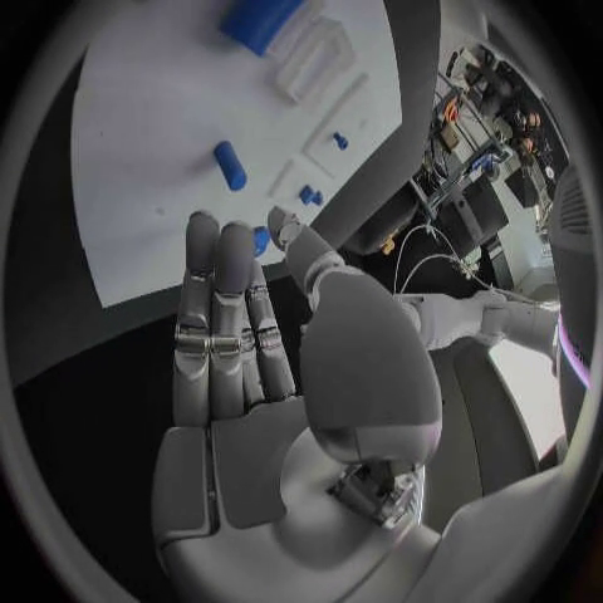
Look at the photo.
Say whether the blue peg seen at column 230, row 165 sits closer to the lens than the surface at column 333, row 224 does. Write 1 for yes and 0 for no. 1
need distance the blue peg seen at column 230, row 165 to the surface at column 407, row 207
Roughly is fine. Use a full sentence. The blue peg seen at column 230, row 165 and the surface at column 407, row 207 are 58 inches apart.
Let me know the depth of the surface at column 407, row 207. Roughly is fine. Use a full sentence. The camera sees the surface at column 407, row 207 at a depth of 44 inches.
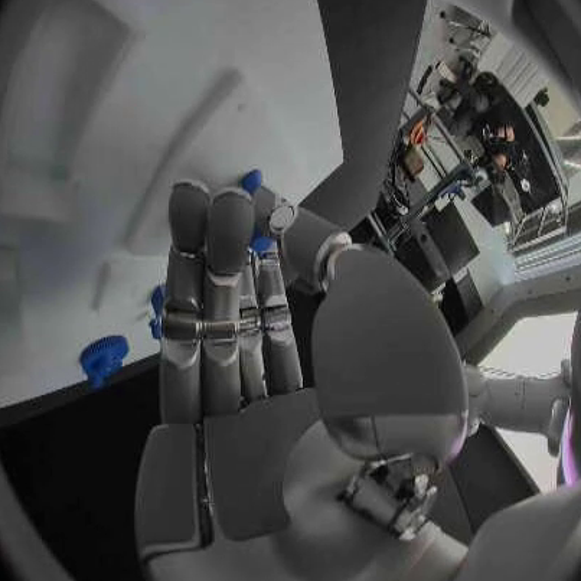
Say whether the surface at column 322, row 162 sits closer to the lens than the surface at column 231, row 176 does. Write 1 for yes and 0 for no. 0
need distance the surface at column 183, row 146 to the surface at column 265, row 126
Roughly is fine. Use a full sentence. The surface at column 183, row 146 and the surface at column 265, row 126 are 2 inches apart.
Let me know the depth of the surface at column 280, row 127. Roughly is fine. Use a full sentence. The camera sees the surface at column 280, row 127 at a depth of 4 inches.
